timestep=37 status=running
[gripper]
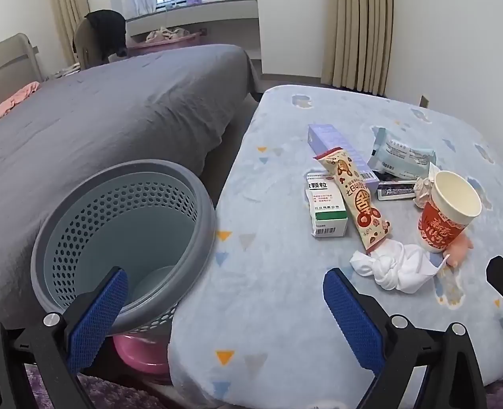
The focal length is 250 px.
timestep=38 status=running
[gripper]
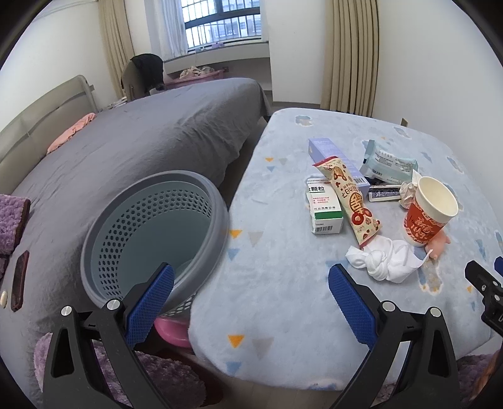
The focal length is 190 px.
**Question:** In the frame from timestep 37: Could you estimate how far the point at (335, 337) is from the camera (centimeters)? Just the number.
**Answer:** 18.7

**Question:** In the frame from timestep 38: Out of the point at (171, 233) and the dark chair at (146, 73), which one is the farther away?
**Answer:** dark chair at (146, 73)

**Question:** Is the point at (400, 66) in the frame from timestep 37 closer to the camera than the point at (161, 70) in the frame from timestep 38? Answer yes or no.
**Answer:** Yes.

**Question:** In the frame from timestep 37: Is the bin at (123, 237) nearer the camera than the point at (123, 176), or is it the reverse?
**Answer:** point at (123, 176)

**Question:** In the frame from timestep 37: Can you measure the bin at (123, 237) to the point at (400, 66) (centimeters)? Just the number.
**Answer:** 185.1

